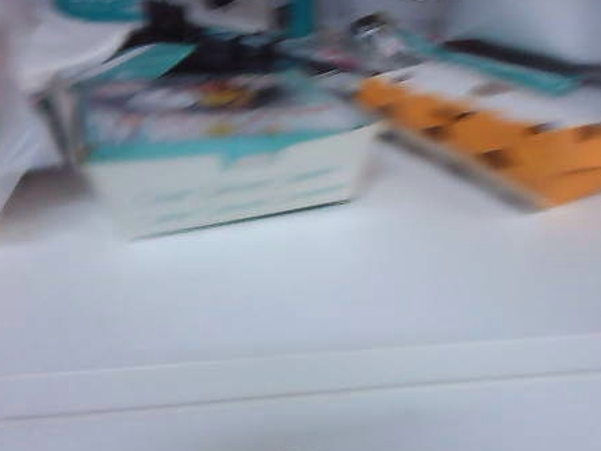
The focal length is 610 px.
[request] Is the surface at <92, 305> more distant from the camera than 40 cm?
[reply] no
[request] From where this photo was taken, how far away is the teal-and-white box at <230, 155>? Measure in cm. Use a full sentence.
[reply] From where the picture was taken, the teal-and-white box at <230, 155> is about 23.7 cm away.
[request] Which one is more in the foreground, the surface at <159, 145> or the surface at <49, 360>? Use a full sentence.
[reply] Of the surface at <159, 145> and the surface at <49, 360>, the lower depth value goes to the surface at <49, 360>.
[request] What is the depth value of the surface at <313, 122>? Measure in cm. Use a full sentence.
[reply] From where the picture was taken, the surface at <313, 122> is about 24.6 cm away.
